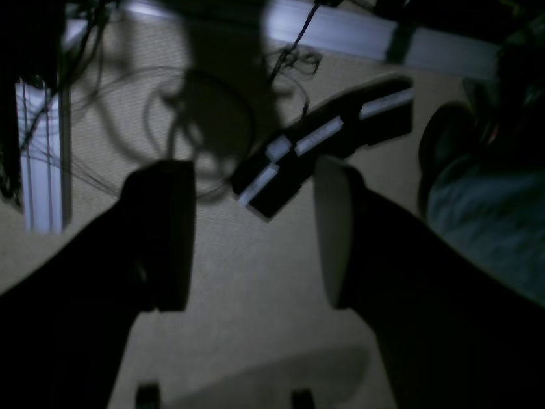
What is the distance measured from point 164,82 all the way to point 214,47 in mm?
78

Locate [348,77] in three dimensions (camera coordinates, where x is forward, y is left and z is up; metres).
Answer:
(0.511, -0.107, 0.180)

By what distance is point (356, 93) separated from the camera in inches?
20.70

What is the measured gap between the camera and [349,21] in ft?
1.347

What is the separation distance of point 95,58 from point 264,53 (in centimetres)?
21.0

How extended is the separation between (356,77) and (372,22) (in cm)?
10.1

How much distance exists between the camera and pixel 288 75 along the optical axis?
489 mm

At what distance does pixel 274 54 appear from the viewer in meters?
0.470

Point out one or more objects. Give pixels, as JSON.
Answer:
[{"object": "aluminium frame post", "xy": [43, 160]}, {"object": "power strip", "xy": [322, 138]}]

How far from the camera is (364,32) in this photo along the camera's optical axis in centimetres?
42.5

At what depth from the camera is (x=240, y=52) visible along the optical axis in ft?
1.502

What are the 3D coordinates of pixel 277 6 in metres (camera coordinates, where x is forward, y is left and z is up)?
(0.373, -0.005, 0.208)

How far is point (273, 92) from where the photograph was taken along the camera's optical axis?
49.4 cm

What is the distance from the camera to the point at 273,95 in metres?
0.497

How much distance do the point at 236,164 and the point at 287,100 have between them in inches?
4.67
